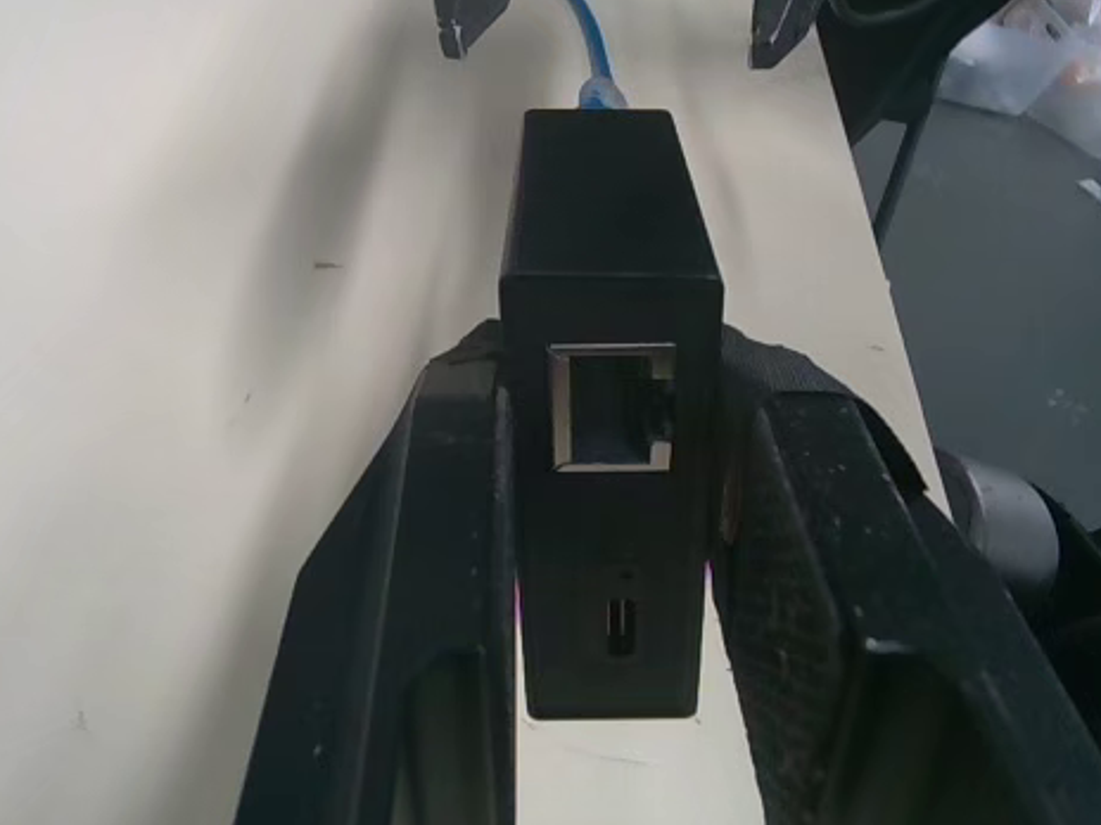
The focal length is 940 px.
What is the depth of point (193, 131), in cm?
26.8
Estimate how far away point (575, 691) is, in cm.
9.5
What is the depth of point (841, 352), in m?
0.289
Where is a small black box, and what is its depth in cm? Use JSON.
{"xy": [611, 292], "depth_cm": 7.9}
